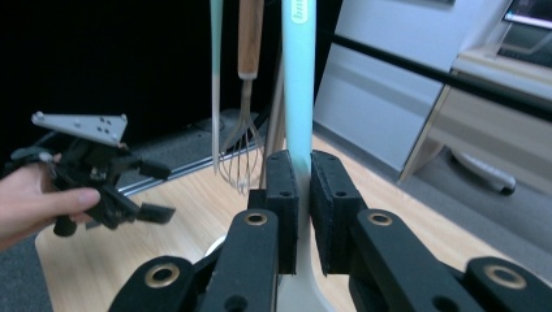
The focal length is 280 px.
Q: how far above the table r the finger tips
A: ~304mm
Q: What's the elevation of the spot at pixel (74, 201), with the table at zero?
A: ~142mm
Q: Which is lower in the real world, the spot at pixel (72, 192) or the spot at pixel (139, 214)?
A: the spot at pixel (139, 214)
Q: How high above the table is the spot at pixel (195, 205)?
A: ~0mm
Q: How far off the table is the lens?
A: ~372mm
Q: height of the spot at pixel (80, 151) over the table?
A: ~180mm
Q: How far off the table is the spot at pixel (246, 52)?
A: ~305mm
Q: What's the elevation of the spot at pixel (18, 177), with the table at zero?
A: ~148mm
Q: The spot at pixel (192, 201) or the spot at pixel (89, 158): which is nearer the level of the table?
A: the spot at pixel (192, 201)
